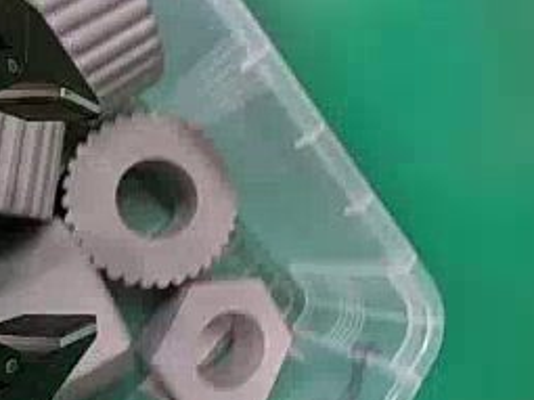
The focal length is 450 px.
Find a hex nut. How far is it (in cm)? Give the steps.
Pixel: (218, 386)
Endpoints: (167, 386), (276, 308)
Size in the image = sqrt((276 - 167)**2 + (386 - 308)**2) = 134 px
Real size ~ 8.6 cm
Depth = focal length * real size / size in the image = 450 * 8.6 / 134 = 28.9 cm
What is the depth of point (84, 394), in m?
0.23
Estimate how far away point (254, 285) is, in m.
0.31
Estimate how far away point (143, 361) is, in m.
0.29
